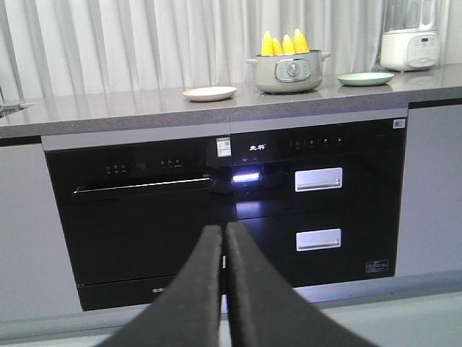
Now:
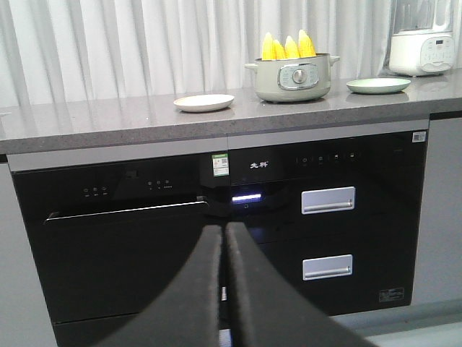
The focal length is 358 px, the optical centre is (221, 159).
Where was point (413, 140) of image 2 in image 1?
[394, 127]
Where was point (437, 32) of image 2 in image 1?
[422, 31]
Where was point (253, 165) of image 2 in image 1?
[252, 148]
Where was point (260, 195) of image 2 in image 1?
[258, 175]
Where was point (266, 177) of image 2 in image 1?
[264, 158]
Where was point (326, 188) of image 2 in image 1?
[317, 168]
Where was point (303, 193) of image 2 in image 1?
[296, 173]
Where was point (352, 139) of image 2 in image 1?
[339, 125]
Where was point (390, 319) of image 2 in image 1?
[376, 289]
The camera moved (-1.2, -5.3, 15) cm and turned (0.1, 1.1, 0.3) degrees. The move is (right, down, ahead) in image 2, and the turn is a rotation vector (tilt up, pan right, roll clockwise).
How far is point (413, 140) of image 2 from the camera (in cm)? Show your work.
Match in image 1: (394, 127)
Lens distortion: small
With the camera's turn undone = (394, 127) rotated by (-0.1, -1.1, -0.3) degrees = (385, 127)
Parallax in x = 385 - 413 = -28 px
Pixels from centre = 385 - 221 = 164 px
Depth = (focal length * move right - pixels from centre * move ahead) / parallax = (358 * (-1.2) - 164 * 15) / (-28) = (-429.6 - 2460) / (-28) = -2889.6 / (-28) = 103.2 cm
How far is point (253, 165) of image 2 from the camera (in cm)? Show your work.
Match in image 1: (252, 148)
Lens distortion: small
With the camera's turn undone = (252, 148) rotated by (-0.1, -1.1, -0.3) degrees = (245, 148)
Parallax in y = 148 - 165 = -17 px
Pixels from centre = 148 - 159 = -11 px
Depth = (focal length * move down - pixels from centre * move ahead) / parallax = (358 * (-5.3) - (-11) * 15) / (-17) = (-1897.4 - (-165)) / (-17) = -1732.4 / (-17) = 101.9 cm
